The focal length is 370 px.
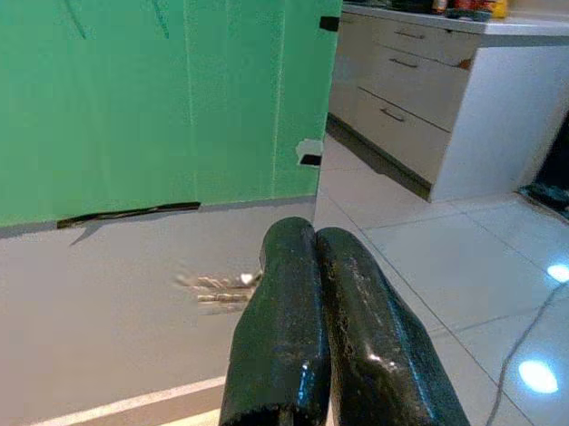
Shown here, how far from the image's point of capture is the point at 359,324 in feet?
0.20

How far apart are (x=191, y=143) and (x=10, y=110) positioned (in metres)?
0.21

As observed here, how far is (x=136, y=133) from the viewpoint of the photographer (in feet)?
1.55

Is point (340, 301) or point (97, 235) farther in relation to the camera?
point (97, 235)

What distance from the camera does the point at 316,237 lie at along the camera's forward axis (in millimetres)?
90

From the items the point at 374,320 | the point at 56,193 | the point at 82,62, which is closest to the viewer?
the point at 374,320

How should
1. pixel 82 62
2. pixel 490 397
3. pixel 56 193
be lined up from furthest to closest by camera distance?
pixel 490 397 → pixel 56 193 → pixel 82 62

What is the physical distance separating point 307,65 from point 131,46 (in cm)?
21.9

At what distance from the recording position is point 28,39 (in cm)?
39.2

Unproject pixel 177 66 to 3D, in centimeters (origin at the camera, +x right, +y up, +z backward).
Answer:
(-13.2, 18.0, -44.5)

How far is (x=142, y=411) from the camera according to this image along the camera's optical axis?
77.7cm

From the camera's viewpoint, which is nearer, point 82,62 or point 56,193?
point 82,62

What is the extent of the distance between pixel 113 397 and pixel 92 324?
227mm

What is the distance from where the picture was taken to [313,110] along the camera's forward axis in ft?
1.72

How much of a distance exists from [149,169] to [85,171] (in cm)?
8.0

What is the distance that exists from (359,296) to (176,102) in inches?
17.97

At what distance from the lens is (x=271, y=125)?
1.702 feet

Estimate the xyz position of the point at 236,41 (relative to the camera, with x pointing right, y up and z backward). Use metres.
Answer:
(-0.059, 0.213, -0.447)

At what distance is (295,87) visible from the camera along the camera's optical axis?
0.50 metres

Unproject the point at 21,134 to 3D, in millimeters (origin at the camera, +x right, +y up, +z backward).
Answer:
(-318, 95, -438)

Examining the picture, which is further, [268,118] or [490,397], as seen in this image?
[490,397]

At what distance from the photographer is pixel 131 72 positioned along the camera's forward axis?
0.43 metres

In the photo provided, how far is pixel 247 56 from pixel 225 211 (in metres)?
0.23
